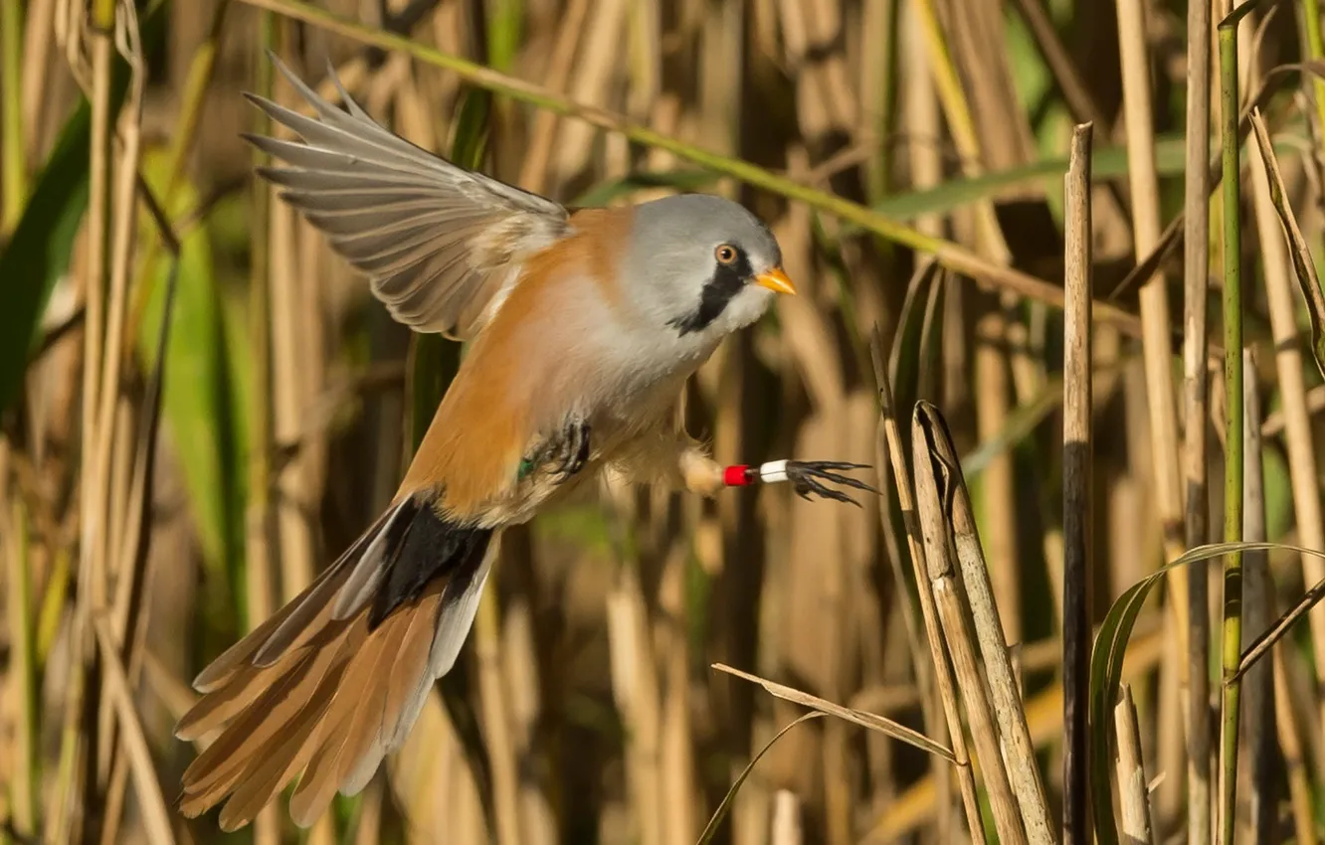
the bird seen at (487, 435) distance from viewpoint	45.8cm.
